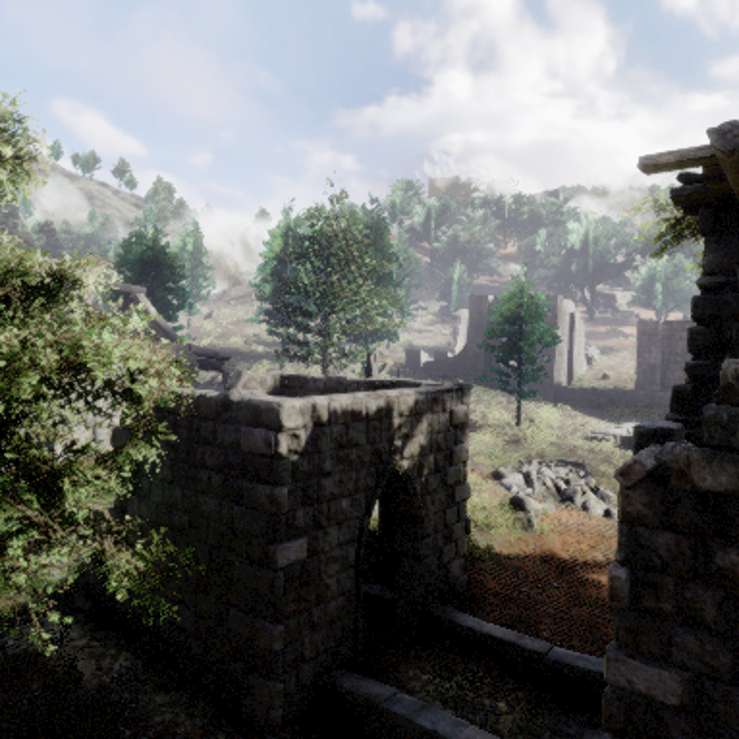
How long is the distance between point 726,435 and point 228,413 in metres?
6.80

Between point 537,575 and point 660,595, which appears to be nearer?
point 660,595

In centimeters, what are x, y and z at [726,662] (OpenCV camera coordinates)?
(316, 262, 582)

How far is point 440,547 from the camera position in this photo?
43.2 feet

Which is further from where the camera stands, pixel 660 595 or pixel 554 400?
pixel 554 400

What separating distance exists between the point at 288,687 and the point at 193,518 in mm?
3061

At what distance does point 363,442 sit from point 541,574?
25.9ft

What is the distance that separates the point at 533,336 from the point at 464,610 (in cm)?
1864

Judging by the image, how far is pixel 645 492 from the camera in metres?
6.17

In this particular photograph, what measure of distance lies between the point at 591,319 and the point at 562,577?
67.0m

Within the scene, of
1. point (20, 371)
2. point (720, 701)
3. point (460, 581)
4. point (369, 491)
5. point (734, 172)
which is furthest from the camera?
point (460, 581)

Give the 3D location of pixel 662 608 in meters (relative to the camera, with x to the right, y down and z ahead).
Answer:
(2.75, 2.26, 6.11)

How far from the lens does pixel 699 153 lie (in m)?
6.66

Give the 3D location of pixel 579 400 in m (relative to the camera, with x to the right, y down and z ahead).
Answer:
(13.35, 1.97, 40.78)

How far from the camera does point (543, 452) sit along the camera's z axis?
91.4 ft

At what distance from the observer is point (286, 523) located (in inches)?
369

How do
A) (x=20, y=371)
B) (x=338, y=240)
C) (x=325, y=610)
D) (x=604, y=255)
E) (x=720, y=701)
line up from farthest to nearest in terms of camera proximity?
(x=604, y=255) > (x=338, y=240) > (x=325, y=610) > (x=720, y=701) > (x=20, y=371)

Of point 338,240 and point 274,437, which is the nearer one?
point 274,437

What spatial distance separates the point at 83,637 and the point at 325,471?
19.2ft

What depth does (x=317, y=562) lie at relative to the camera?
9.99m

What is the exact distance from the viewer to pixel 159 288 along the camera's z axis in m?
36.9

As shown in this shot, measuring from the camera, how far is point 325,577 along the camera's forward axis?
10160 millimetres

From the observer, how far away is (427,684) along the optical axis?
1123cm
